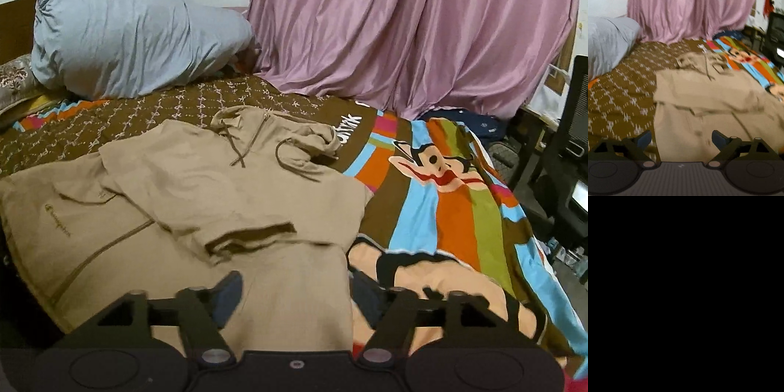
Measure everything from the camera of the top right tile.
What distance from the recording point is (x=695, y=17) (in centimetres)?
110.8

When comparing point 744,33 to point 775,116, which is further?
point 744,33

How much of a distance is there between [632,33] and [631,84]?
54.9 cm

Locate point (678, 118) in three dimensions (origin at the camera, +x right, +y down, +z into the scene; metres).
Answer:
(-0.022, 0.060, 0.320)

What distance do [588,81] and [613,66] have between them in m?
0.195

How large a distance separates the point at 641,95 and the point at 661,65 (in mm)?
279

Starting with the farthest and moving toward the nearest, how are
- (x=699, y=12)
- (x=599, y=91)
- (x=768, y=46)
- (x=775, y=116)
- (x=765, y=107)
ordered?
(x=699, y=12), (x=768, y=46), (x=599, y=91), (x=765, y=107), (x=775, y=116)

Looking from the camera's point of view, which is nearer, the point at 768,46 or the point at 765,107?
the point at 765,107

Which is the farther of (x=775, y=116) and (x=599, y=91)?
(x=599, y=91)

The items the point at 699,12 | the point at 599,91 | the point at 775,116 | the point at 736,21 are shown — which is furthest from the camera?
the point at 736,21

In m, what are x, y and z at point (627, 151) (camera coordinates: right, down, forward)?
(-0.043, 0.040, 0.069)

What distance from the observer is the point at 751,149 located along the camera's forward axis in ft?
0.229

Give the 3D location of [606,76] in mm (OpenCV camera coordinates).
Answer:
(-469, -136, 543)

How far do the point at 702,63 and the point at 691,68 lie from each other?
72 mm

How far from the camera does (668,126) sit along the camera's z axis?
293mm

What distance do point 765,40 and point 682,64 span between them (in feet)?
3.432

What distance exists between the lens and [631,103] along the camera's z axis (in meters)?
0.385

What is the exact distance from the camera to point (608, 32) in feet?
1.789

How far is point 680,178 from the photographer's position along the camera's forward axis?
4.5 cm

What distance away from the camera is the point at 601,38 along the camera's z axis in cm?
48.2

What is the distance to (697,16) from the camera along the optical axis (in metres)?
1.099

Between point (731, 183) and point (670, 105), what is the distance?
1.118 feet

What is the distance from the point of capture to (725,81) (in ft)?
1.706
